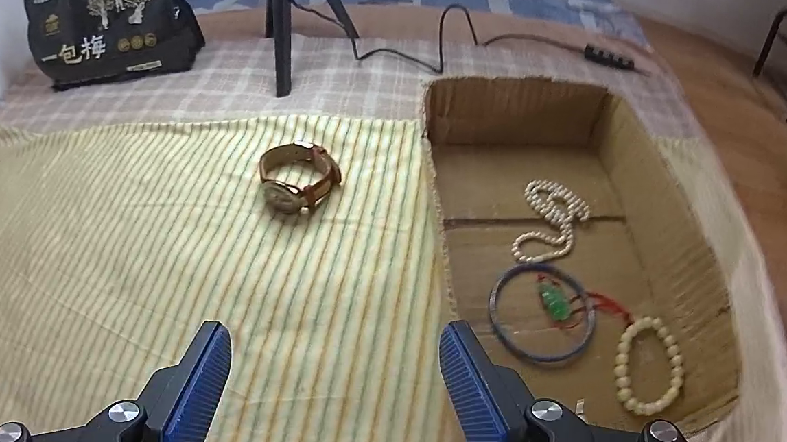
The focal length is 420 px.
Question: Judging by the photo, is the small white pearl pendant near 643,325 more to the left or more to the right than the brown cardboard box near 498,136?
a. left b. right
Answer: b.

Question: With respect to the picture, does the gold watch head down or up to reach the small white pearl pendant?
a. down b. up
Answer: a.

Question: Is the small white pearl pendant to the right of the striped yellow cloth near 52,269 or to the left of it, in the image?
a. right b. left
Answer: a.

Question: The gold watch remains still. In the picture, must the striped yellow cloth near 52,269 travel down or up to get to it?
a. down b. up
Answer: b.

Question: Does the gold watch measure narrower than 4 inches?
a. No b. Yes
Answer: b.

Question: Please say whether the brown cardboard box near 498,136 appears left or right of the gold watch in the photo.
a. left b. right
Answer: b.

